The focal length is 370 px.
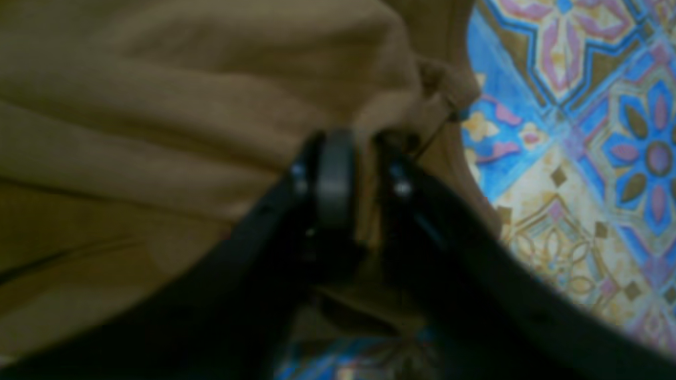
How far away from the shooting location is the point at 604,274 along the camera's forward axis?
166 millimetres

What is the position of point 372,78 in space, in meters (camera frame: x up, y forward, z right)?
(0.039, 0.127, 0.012)

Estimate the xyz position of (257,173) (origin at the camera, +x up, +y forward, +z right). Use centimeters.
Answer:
(0.6, 12.5, -2.7)

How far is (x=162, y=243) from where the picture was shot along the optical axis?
12.4 cm

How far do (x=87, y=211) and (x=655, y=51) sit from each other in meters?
0.265

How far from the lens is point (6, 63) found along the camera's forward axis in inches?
4.50

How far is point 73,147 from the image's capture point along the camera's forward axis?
0.383 ft

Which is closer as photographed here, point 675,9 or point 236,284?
point 236,284

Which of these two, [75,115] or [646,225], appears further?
[646,225]

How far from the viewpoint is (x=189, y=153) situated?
123 mm

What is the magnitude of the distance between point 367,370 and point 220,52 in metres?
0.128

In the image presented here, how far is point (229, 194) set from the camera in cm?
12.4

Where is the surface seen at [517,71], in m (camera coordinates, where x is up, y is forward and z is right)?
(0.055, 0.161, 0.082)

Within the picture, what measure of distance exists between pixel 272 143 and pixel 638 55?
0.630 feet

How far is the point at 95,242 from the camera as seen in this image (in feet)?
0.397

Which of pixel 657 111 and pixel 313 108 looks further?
pixel 657 111

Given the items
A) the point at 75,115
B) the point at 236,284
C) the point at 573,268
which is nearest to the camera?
the point at 236,284

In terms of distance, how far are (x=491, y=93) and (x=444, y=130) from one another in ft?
0.133

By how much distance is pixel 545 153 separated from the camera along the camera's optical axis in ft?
0.532

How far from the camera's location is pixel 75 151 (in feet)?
0.384

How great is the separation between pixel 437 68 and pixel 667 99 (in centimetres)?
14.5

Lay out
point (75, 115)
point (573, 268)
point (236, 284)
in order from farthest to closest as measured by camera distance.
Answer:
point (573, 268), point (75, 115), point (236, 284)

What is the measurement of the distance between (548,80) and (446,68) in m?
0.066
